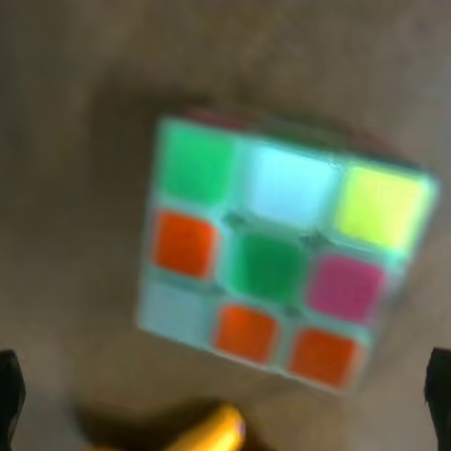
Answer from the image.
> how far ahead along the gripper direction is the colour cube
Give it in millimetres.
7 millimetres
> How should I move — left/right, up/down — so the gripper aims at the colour cube, in millimetres?
right: 16 millimetres, then up: 37 millimetres
